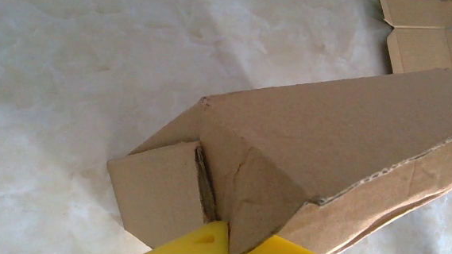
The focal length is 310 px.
Input: How far is the box @ <317, 163> from where the picture was taken (m)? Roughly is fine. Number only.
Output: 0.07
Input: Where does the box @ <317, 163> sit, left or right, with respect to the gripper?
Output: right
Input: From what the wrist cam shows, up or down to be dead-on the box @ <317, 163>?
Output: up
